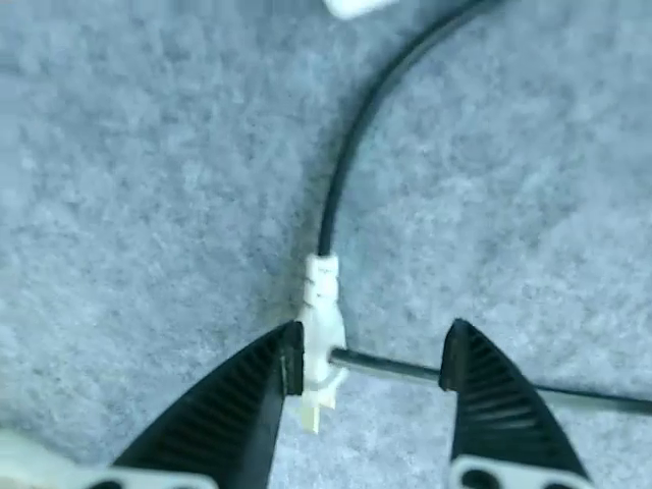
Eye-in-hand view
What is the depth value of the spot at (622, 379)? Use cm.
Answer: About 14.9 cm.
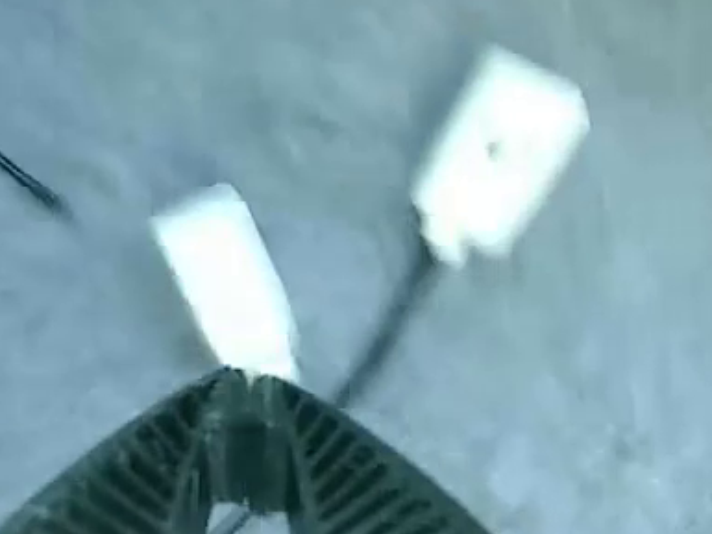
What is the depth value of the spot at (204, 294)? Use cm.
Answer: About 22.4 cm.
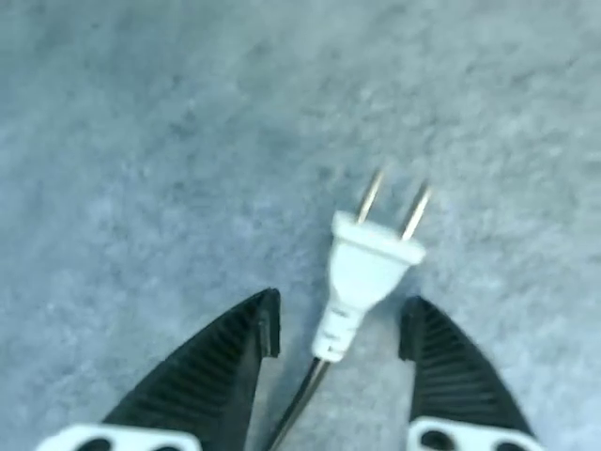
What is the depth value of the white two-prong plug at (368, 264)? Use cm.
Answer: About 10.9 cm.
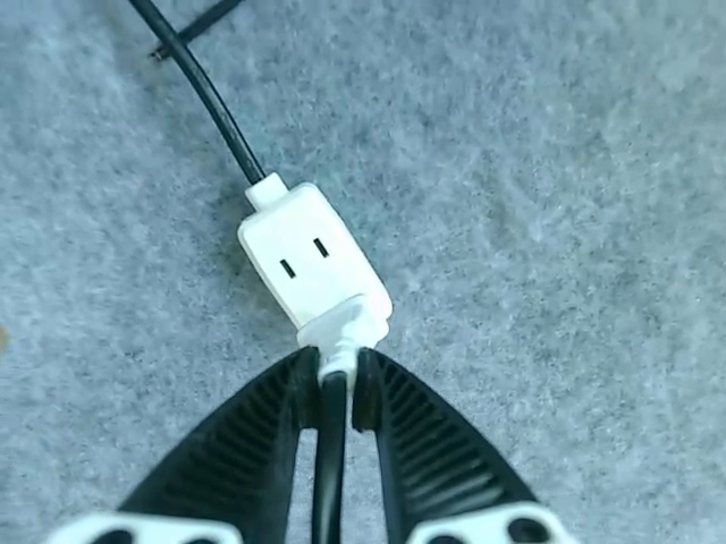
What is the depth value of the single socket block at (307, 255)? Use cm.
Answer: About 15.5 cm.
